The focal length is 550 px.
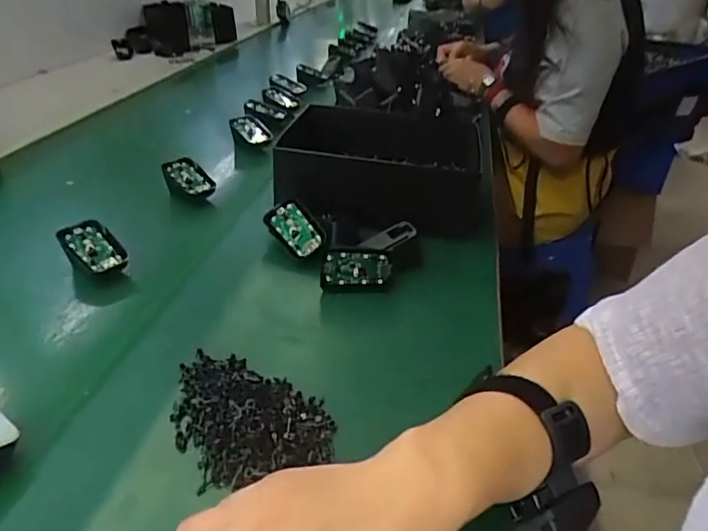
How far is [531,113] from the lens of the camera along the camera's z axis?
1.006 metres

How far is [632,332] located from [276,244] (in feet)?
1.161

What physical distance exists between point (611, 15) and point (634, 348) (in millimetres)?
715

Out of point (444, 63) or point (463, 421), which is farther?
point (444, 63)

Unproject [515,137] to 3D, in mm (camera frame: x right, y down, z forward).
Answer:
(302, -239, 1025)

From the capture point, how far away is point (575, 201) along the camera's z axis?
3.492 ft

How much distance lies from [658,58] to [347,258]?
1.357 metres

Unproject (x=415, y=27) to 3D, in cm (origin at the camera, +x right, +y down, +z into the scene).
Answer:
(14.8, -57.0, 131.3)

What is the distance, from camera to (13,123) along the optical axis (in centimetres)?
119.4

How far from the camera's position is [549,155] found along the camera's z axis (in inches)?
39.97

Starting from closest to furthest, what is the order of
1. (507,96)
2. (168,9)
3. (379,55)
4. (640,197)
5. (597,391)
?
(597,391) → (379,55) → (507,96) → (168,9) → (640,197)

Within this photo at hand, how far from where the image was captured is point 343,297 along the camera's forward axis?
523 millimetres

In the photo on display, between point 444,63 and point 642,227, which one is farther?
point 642,227

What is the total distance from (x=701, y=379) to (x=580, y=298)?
1.008 metres

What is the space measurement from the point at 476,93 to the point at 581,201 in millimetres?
299

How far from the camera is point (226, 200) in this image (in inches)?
28.11

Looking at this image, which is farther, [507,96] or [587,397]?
[507,96]

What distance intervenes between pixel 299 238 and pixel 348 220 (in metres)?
0.075

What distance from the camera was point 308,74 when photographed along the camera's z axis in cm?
107.1

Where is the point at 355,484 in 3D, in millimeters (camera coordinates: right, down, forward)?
(1, 103, 259)

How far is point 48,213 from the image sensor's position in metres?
0.842

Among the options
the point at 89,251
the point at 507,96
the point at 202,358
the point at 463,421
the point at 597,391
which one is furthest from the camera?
the point at 507,96

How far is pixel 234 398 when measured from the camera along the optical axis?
390 mm
